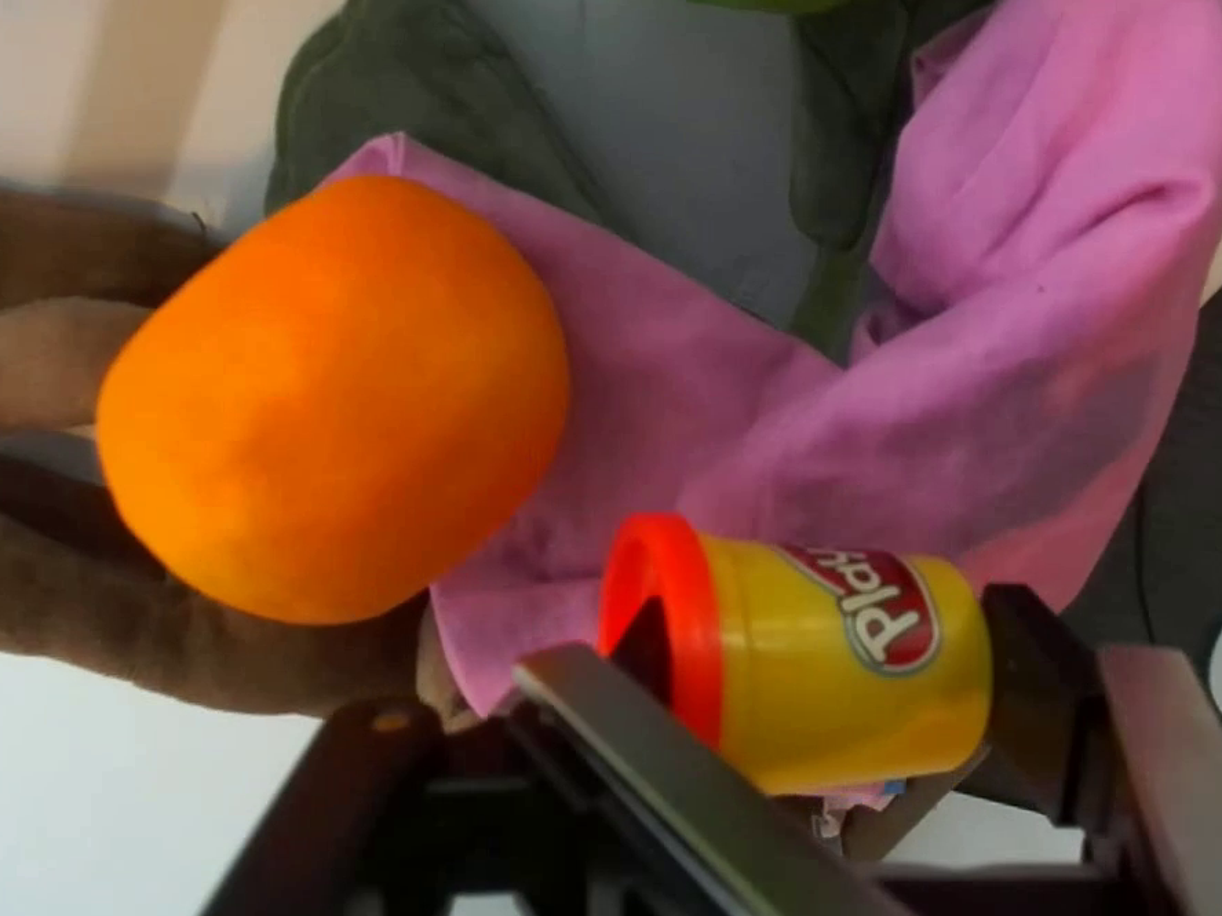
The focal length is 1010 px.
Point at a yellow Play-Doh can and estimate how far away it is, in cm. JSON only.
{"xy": [821, 675], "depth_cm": 14.0}
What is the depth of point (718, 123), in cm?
22.6
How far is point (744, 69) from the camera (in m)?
0.22
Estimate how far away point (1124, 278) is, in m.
0.16
